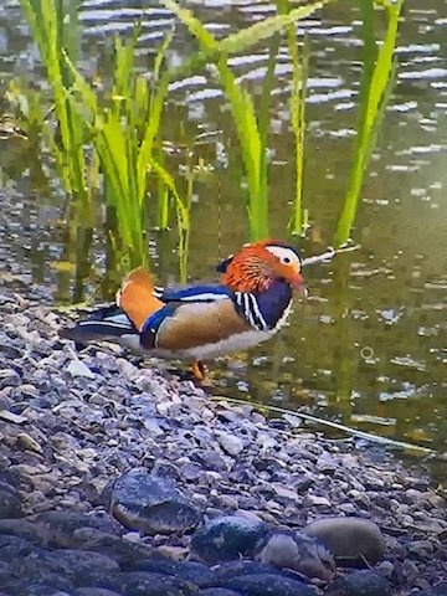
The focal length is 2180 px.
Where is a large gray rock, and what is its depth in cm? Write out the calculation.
Location: (152, 504)
Edge pixels: (112, 489), (199, 523)
Size in pixels = √((199 − 112)² + (523 − 489)²) = 93 px
Actual size ≈ 13.2 cm
Depth = focal length × actual size / size in pixels = 2180 × 13.2 / 93 = 309.4 cm
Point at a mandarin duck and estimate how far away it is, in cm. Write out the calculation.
Location: (201, 309)
Edge pixels: (62, 337), (303, 282)
Size in pixels = √((303 − 62)² + (337 − 282)²) = 247 px
Actual size ≈ 36.8 cm
Depth = focal length × actual size / size in pixels = 2180 × 36.8 / 247 = 324.8 cm
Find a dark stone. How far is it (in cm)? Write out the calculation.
Location: (67, 566)
Edge pixels: (11, 563), (118, 570)
Size in pixels = √((118 − 11)² + (570 − 563)²) = 107 px
Actual size ≈ 14.8 cm
Depth = focal length × actual size / size in pixels = 2180 × 14.8 / 107 = 301.5 cm
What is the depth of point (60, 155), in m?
3.353
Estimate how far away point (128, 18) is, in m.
3.269
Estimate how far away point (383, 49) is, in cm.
322.8
